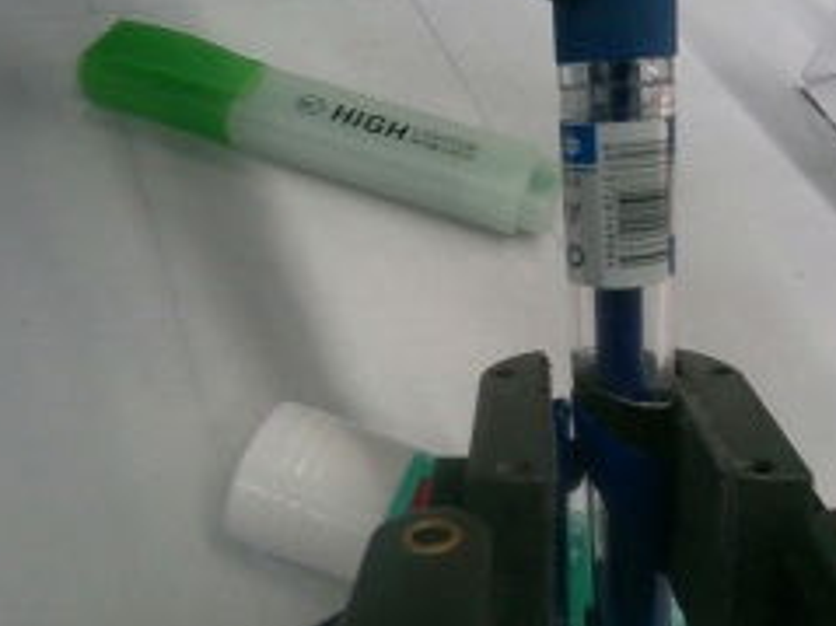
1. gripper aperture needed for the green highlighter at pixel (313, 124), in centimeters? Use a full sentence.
The span of the green highlighter at pixel (313, 124) from edge to edge is 2.2 centimeters.
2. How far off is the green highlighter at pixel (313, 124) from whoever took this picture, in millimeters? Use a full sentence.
In camera coordinates, the green highlighter at pixel (313, 124) has a depth of 182 millimeters.
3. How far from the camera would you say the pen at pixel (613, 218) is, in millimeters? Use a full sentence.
In camera coordinates, the pen at pixel (613, 218) has a depth of 84 millimeters.
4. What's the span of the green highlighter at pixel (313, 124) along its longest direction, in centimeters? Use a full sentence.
The overall length of the green highlighter at pixel (313, 124) works out to 11.7 centimeters.
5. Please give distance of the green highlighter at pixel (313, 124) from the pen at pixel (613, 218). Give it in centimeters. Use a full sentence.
A string stretched from the green highlighter at pixel (313, 124) to the pen at pixel (613, 218) would measure 12.4 centimeters.
